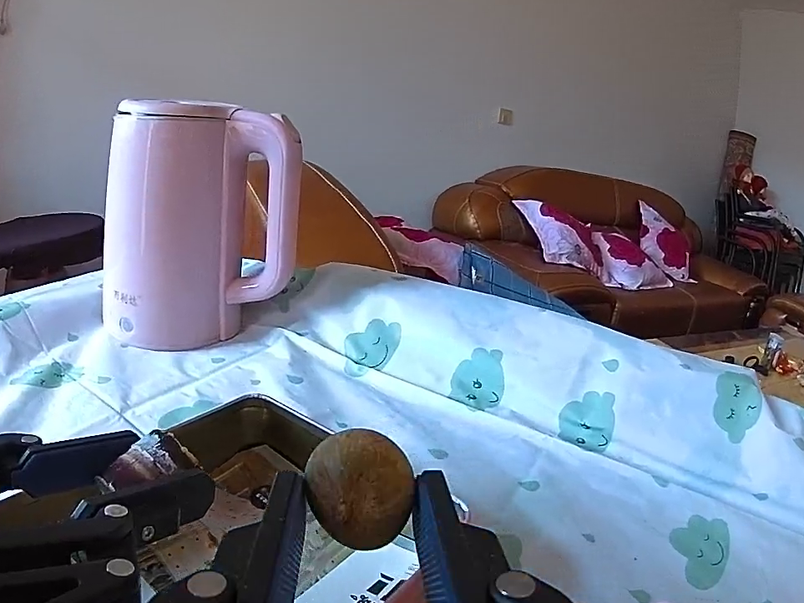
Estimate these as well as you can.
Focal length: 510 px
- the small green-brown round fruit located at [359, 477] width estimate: 2.4 centimetres
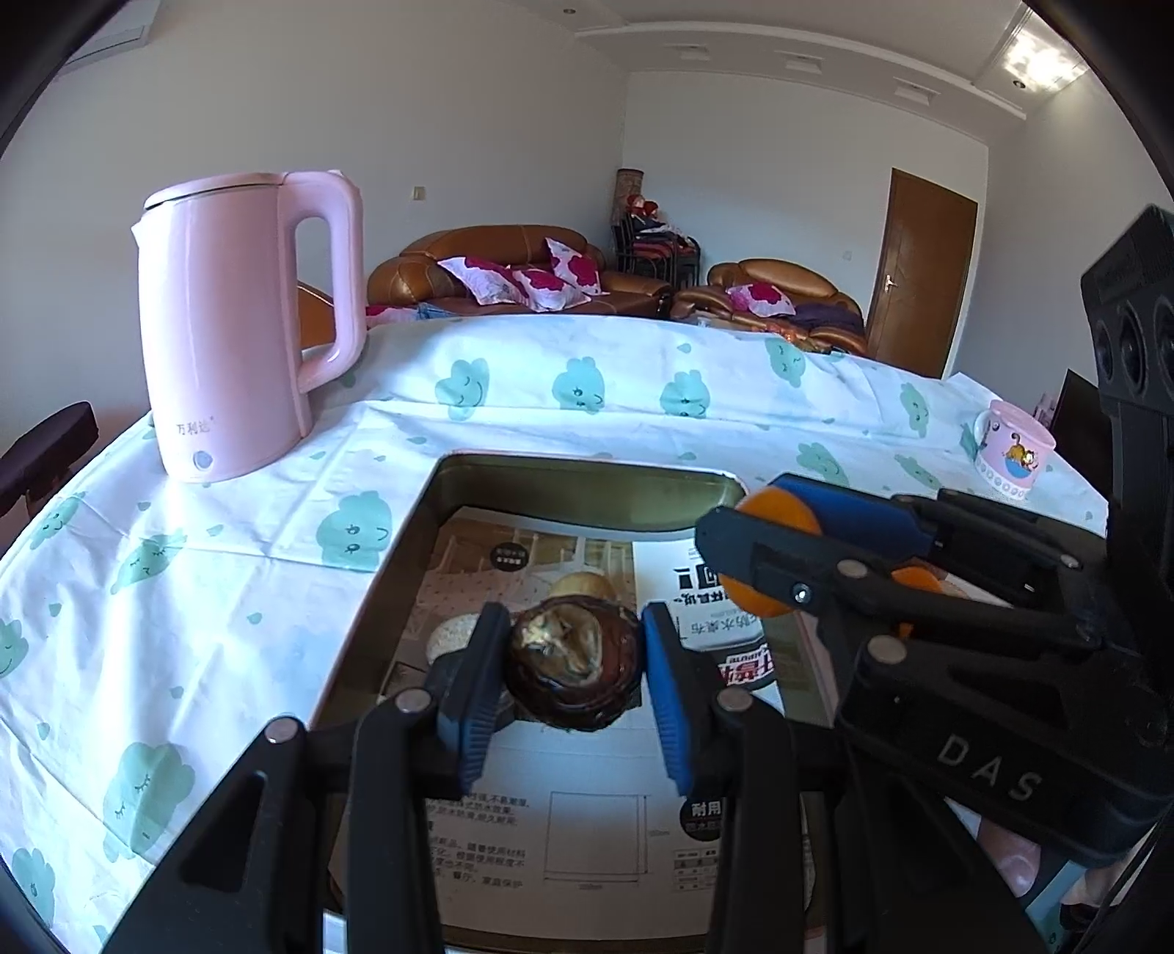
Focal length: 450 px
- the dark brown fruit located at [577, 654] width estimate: 3.3 centimetres
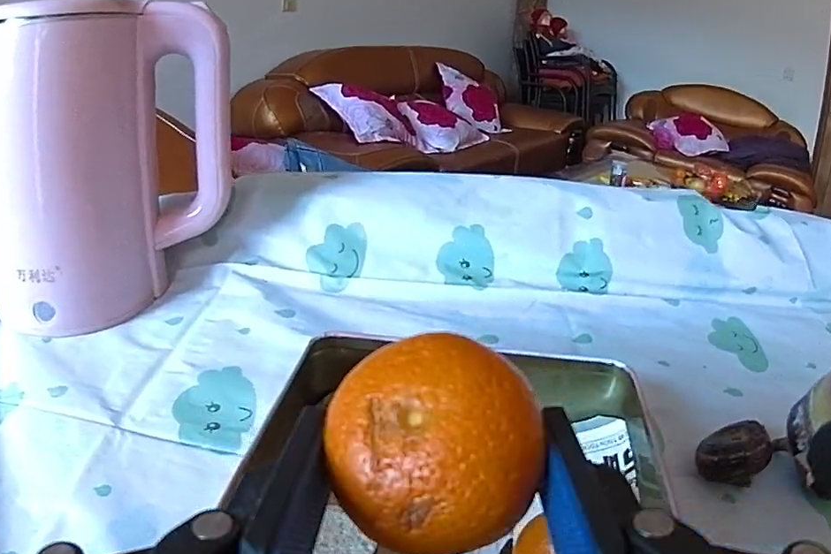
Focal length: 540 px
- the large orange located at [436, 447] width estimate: 4.2 centimetres
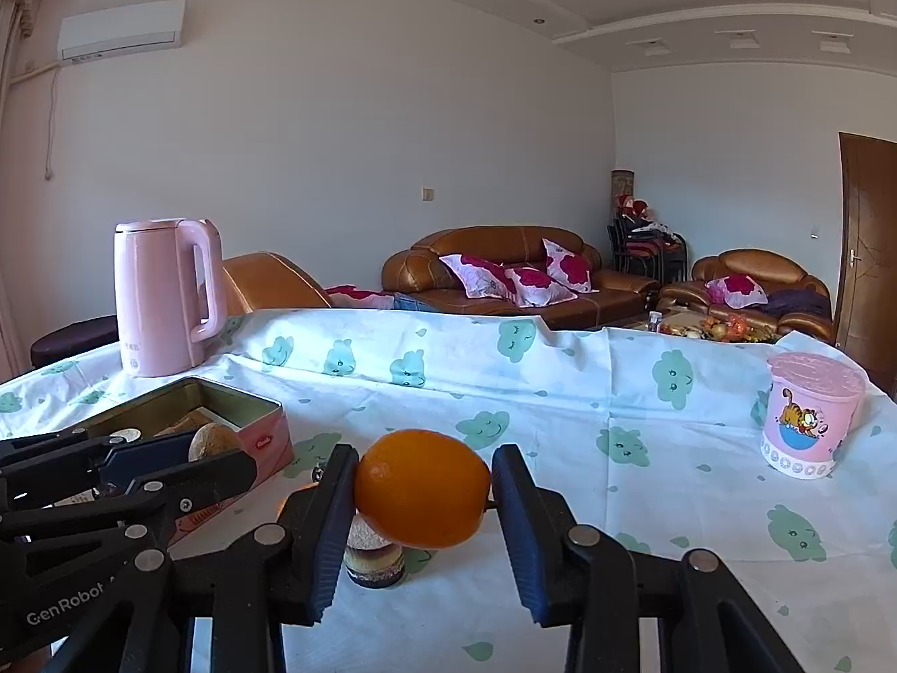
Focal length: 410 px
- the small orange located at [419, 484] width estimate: 3.6 centimetres
